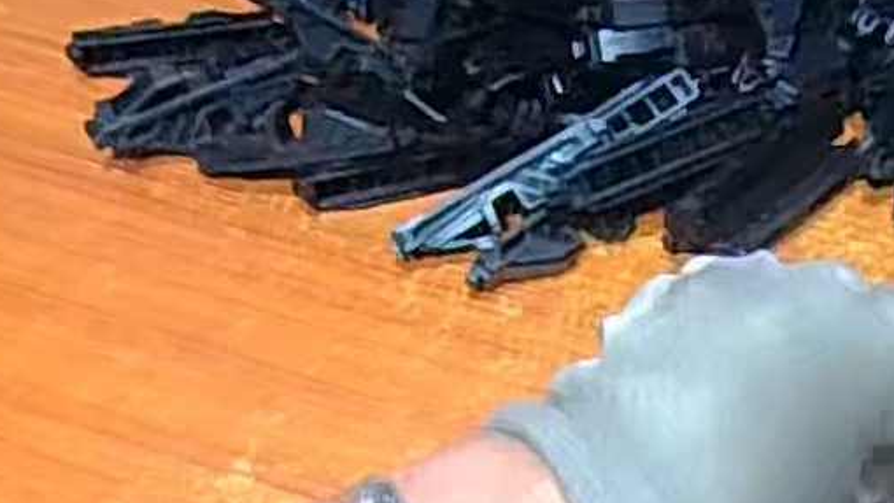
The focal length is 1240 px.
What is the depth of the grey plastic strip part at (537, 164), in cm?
42.4
